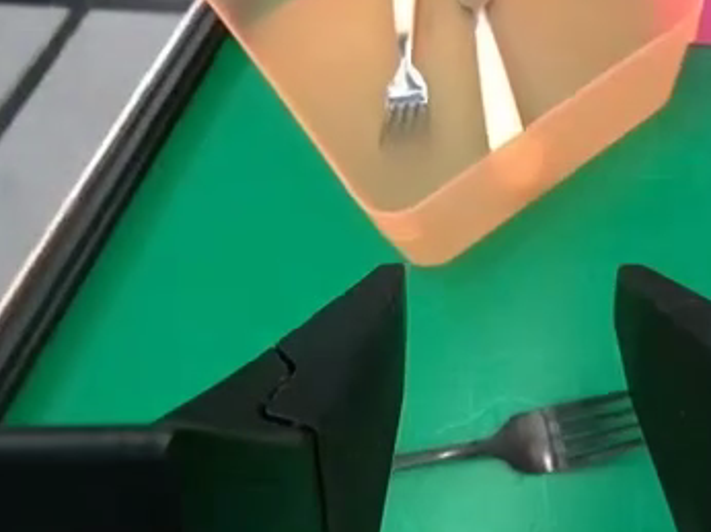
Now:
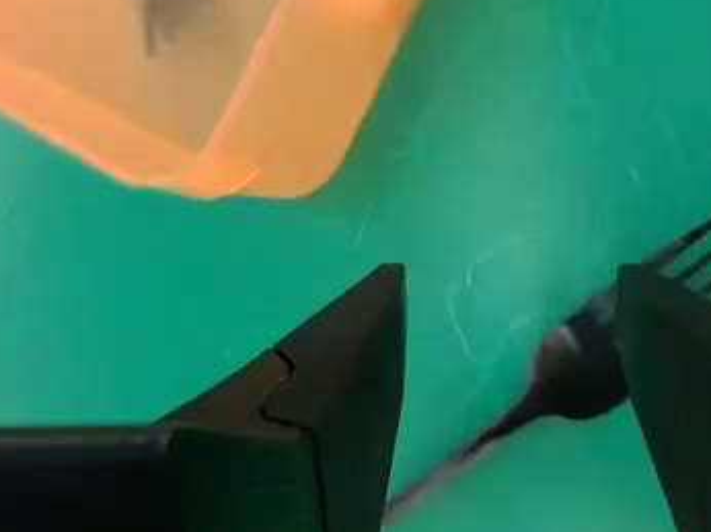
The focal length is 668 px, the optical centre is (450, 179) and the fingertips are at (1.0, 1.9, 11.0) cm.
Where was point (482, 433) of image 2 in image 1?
[456, 450]
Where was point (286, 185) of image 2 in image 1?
[423, 255]
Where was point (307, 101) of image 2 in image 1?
[460, 217]
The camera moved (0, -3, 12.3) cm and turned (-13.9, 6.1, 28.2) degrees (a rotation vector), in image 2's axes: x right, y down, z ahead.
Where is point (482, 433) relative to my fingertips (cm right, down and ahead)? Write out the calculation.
Same point in image 1: (456, 450)
Lens distortion: small
Corrected for the turn = (456, 450) rotated by (13.9, -6.1, -28.2) degrees = (471, 265)
Parallax in y = 265 - 433 = -168 px
Pixels from centre = 265 - 179 = 86 px
Depth = (focal length × move down - pixels from centre × move ahead) / parallax = (668 × (-3) - 86 × 12.3) / (-168) = (-2004 - 1057.8) / (-168) = -3061.8 / (-168) = 18.2 cm
Right of the camera = (x - centre x) × depth / focal length = (482 - 450) × 18.2 / 668 = 0.9 cm
Down from the camera = (y - centre y) × depth / focal length = (433 - 179) × 18.2 / 668 = 6.9 cm
Offset = (right, down, depth) - fingertips = (0.9, 6.9, 18.2) - (1.0, 1.9, 11.0) = (-0.1, 5.0, 7.2) cm
Is that point where the fingertips would close? no
